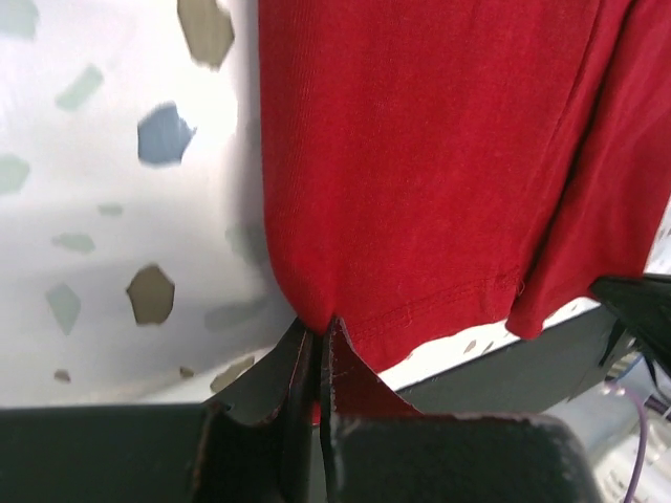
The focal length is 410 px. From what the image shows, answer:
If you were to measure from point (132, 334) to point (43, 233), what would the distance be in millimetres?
38

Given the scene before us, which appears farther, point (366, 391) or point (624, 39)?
point (624, 39)

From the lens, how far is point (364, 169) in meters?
0.128

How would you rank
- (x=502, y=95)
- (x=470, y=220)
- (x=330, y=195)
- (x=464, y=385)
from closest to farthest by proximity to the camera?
(x=330, y=195) → (x=502, y=95) → (x=470, y=220) → (x=464, y=385)

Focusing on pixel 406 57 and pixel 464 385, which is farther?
pixel 464 385

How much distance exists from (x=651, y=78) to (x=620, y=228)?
87mm

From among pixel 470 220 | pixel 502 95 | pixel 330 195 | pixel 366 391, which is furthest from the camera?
pixel 470 220

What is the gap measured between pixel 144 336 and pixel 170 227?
0.117 feet

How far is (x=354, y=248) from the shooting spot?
142 millimetres

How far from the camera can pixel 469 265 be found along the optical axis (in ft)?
0.602

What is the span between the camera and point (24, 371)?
105 millimetres

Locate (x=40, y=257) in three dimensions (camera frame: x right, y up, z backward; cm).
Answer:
(-7.0, -0.1, -9.3)

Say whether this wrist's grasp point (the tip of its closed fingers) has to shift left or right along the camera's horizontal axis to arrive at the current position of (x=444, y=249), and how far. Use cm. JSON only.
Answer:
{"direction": "right", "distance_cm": 5.0}

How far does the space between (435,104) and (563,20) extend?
59 millimetres

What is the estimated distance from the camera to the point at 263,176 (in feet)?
0.366

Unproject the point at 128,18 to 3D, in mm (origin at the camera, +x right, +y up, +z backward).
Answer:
(-42, 47, -79)

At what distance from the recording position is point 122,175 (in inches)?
3.68

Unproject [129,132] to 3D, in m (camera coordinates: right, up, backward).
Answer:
(-0.047, 0.027, -0.090)

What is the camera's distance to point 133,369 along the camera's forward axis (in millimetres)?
122

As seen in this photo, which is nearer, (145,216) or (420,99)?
(145,216)

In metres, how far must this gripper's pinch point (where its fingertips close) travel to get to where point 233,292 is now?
0.036

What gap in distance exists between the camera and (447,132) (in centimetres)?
13.9

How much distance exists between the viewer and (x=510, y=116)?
15.2 cm

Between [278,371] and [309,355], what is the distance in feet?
0.050

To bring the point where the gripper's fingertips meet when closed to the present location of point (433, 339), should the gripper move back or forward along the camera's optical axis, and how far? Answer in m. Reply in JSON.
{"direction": "forward", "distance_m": 0.051}

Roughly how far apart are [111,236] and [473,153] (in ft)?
0.399

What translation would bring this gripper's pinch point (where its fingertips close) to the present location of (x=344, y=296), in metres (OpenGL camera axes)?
(0.009, 0.009, -0.001)
